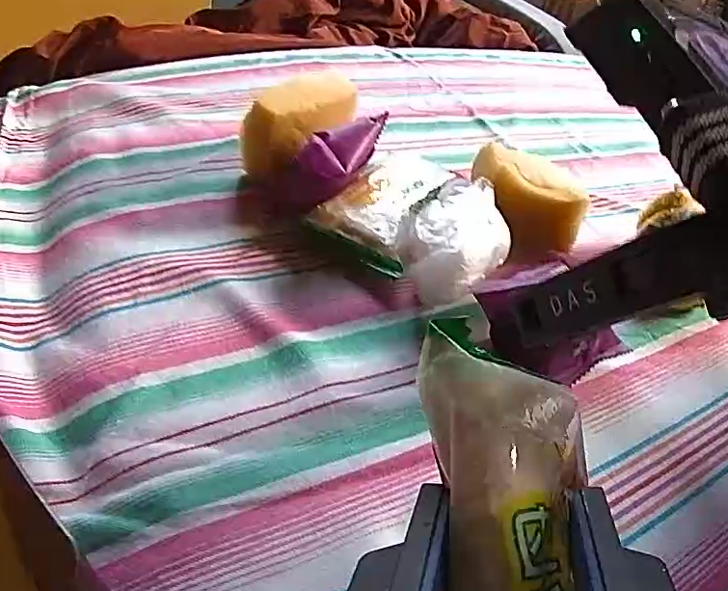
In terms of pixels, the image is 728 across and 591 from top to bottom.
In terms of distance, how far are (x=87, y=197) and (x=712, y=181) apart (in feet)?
1.003

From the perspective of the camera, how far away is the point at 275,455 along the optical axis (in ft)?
0.674

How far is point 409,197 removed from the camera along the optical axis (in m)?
0.312

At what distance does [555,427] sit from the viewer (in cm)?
10.9

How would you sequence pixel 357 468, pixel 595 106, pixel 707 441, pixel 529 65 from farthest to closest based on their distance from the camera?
pixel 529 65 > pixel 595 106 > pixel 707 441 > pixel 357 468

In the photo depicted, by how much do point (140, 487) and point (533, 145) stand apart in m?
0.369

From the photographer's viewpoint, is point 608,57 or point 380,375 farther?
point 380,375

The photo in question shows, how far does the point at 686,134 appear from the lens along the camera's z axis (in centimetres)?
12.9

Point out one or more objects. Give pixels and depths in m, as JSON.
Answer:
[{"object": "striped tabletop", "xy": [176, 347], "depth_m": 0.239}, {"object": "rice-cracker packet", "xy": [517, 568], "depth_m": 0.094}]

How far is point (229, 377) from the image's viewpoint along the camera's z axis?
0.758 feet

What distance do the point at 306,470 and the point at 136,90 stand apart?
33.4 cm

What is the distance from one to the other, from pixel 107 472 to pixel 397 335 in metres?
0.136

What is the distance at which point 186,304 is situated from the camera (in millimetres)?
257

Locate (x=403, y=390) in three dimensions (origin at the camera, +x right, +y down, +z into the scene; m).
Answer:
(0.016, 0.038, 0.237)

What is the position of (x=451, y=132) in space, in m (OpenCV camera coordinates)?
(0.061, -0.121, 0.426)

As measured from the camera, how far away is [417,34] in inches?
29.35

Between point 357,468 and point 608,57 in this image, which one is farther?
point 357,468

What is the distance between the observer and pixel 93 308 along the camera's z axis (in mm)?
250
